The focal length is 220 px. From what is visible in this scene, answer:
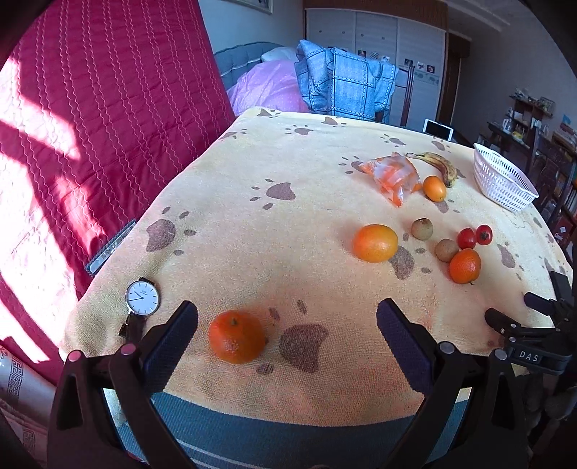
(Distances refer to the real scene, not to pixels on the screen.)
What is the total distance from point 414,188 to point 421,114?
383.5 cm

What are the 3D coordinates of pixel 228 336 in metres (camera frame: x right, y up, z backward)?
(-0.039, -0.066, -0.135)

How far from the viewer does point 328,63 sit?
2.158 ft

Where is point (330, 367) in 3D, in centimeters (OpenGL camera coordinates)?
(3.3, -9.6, -14.4)

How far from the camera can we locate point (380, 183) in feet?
0.933

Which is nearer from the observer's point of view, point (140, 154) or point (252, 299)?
point (252, 299)

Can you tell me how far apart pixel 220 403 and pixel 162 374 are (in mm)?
85

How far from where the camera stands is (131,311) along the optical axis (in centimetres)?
14.7

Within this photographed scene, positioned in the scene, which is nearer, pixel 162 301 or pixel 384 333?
pixel 384 333

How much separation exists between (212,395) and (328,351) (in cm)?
9.4

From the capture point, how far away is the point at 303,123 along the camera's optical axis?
480mm

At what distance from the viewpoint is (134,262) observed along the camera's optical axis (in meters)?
0.180

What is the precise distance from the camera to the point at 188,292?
0.179 m

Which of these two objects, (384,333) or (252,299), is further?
(252,299)

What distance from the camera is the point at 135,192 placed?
641mm

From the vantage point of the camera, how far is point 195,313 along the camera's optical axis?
106 millimetres

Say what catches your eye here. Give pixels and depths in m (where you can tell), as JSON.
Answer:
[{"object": "yellow paw-print cloth", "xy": [252, 224], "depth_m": 0.244}, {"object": "banana", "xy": [440, 164], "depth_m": 0.353}, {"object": "wristwatch", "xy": [141, 299], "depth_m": 0.159}, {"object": "small mandarin", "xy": [236, 341], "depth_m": 0.135}, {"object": "red quilt", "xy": [90, 126]}]

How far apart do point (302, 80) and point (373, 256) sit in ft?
2.944
